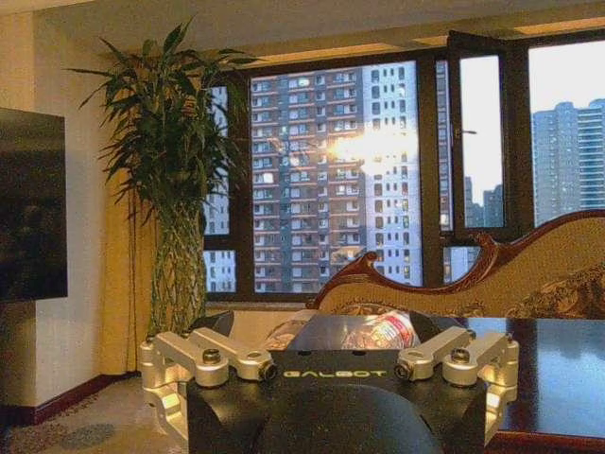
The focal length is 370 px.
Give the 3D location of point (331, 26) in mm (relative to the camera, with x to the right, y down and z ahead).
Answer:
(148, -1075, 1952)

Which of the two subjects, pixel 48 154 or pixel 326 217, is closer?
pixel 48 154

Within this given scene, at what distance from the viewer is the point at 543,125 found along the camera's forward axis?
2120 mm

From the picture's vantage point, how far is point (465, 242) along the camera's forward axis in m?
2.183

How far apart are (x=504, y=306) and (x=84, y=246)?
2.103 m

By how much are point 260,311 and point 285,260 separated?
0.361 metres

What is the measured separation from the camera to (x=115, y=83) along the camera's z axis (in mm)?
1831

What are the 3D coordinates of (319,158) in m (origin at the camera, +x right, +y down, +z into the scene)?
(0.101, -0.465, 2.404)

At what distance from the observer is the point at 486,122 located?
7.141ft

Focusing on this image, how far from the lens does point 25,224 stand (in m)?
1.610

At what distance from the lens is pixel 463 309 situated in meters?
1.533

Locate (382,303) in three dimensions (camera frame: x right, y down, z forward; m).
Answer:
(0.334, 0.306, 1.578)

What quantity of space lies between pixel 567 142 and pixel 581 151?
90mm

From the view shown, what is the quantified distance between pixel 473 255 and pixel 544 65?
3.828ft

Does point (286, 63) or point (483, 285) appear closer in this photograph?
point (483, 285)

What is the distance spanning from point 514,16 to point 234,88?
5.515 feet

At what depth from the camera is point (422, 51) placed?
2292 mm

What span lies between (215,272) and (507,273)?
173.1 centimetres

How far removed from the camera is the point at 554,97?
6.931 feet

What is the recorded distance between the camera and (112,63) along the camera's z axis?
218.9 cm
